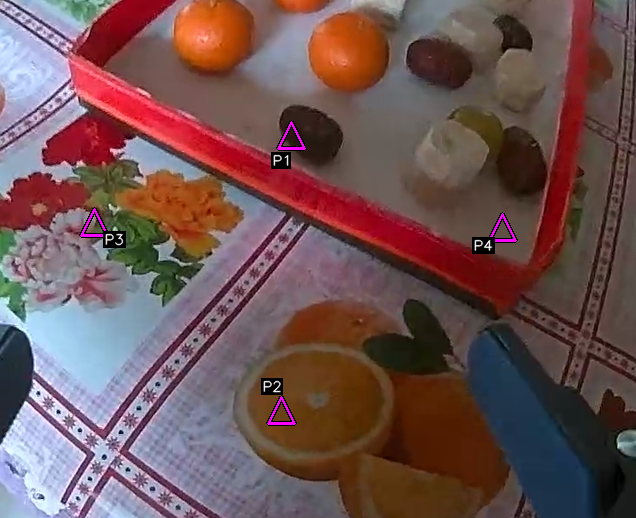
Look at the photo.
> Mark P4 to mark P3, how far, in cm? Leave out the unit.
15.6
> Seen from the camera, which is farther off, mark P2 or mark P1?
mark P1
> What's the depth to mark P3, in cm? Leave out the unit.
17.7
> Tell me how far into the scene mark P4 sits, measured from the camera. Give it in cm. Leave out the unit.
20.1
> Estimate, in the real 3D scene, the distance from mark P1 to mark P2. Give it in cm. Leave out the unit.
10.2
